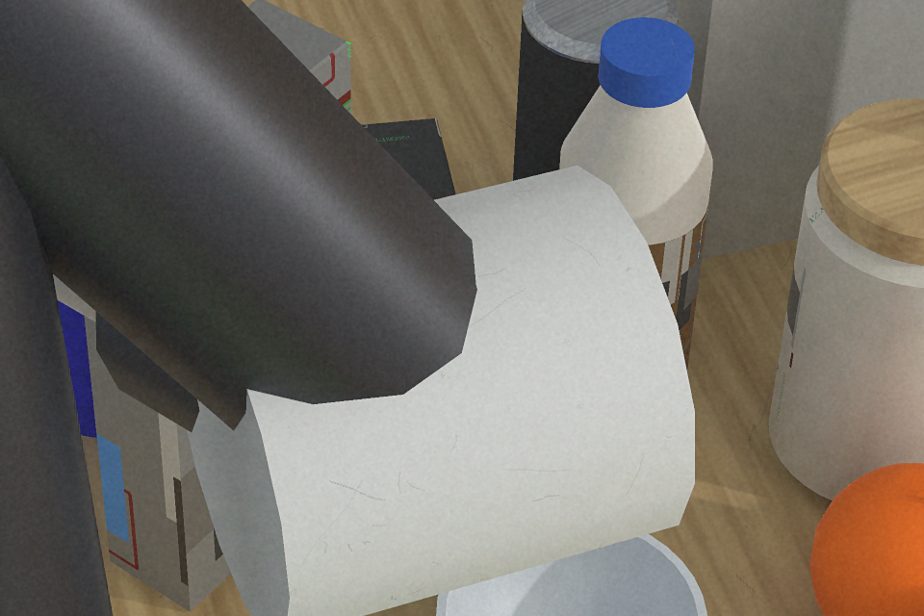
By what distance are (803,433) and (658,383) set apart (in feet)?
1.23

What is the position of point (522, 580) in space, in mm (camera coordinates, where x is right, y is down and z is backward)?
(20, 90, -844)

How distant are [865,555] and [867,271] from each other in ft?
0.29

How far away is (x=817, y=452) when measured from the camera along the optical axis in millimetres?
874

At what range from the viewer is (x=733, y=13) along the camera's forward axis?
896mm

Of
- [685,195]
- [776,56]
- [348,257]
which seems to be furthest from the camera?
[776,56]

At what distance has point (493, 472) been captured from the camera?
50.0cm

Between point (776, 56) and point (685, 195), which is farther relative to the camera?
point (776, 56)

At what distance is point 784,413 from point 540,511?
0.39 m

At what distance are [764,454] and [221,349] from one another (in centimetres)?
45.6

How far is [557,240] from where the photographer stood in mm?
514

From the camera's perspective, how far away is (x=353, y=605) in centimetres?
51.1

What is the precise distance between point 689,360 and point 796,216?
0.08 m

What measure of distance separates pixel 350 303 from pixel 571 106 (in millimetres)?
401

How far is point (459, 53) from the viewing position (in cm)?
106.4

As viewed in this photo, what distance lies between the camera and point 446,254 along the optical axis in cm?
49.8

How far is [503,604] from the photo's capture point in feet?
2.76

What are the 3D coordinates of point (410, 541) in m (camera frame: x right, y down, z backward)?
(-0.010, 0.046, -0.501)

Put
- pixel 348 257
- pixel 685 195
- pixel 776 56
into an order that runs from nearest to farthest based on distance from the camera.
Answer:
pixel 348 257, pixel 685 195, pixel 776 56

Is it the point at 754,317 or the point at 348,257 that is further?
the point at 754,317

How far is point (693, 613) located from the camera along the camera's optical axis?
32.11 inches

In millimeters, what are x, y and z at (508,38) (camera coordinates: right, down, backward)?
(19, -113, -1072)
